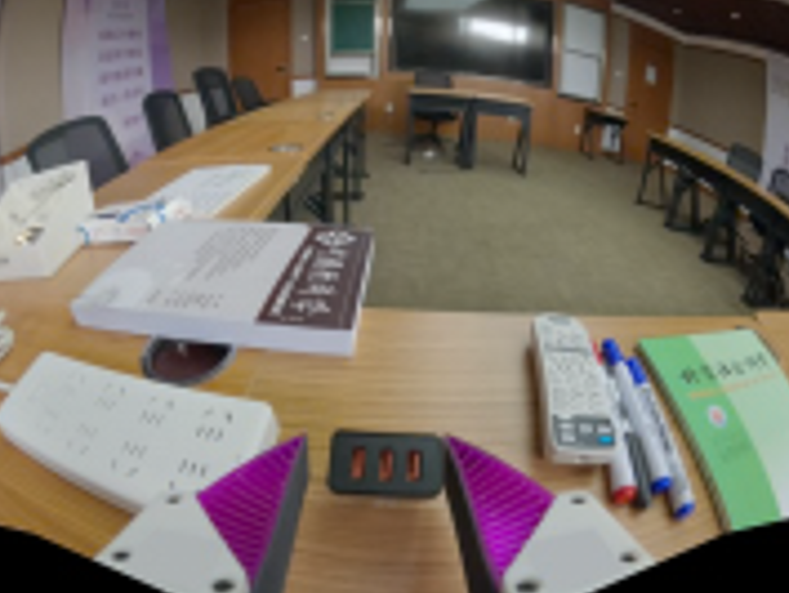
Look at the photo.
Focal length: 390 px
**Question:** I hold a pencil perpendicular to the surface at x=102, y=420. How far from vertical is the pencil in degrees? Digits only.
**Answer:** 0

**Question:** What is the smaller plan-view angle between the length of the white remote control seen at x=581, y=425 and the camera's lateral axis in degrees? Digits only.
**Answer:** 81

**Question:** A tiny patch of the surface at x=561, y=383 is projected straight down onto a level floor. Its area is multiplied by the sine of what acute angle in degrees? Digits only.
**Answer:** 88

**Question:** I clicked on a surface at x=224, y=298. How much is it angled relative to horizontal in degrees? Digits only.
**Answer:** 2

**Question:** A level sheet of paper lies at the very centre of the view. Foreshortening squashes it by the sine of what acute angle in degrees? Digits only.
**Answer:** 33

